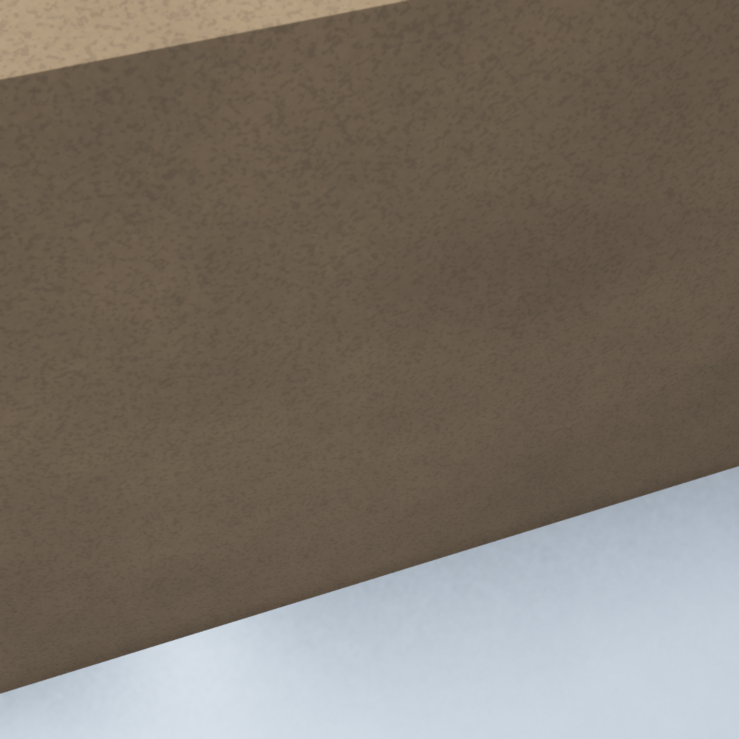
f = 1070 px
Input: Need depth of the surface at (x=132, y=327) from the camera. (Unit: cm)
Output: 14.3
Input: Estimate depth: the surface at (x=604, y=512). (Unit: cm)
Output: 26.9
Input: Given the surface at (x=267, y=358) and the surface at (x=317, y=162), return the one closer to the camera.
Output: surface at (x=317, y=162)
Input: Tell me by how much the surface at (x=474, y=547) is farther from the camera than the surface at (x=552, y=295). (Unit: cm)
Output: 8.9
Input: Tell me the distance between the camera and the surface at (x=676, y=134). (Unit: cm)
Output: 14.8
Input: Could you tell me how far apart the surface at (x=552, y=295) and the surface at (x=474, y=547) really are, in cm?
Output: 10.5
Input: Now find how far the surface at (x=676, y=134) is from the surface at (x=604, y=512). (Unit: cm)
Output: 14.0
